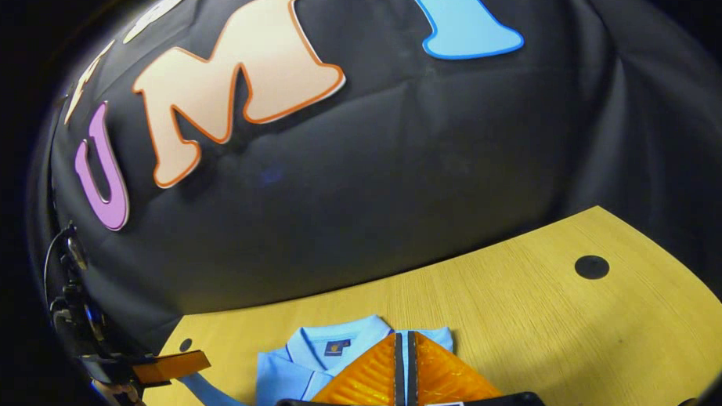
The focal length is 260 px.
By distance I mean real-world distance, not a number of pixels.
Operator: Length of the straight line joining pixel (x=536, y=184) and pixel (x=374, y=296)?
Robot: About 348mm
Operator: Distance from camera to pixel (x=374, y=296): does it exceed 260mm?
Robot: Yep
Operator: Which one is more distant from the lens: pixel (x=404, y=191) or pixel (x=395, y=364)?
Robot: Pixel (x=404, y=191)
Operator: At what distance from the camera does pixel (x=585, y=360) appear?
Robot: About 123mm
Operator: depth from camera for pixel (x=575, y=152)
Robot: About 329mm
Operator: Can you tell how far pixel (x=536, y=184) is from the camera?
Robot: About 345mm
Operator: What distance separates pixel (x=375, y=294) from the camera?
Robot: About 383mm
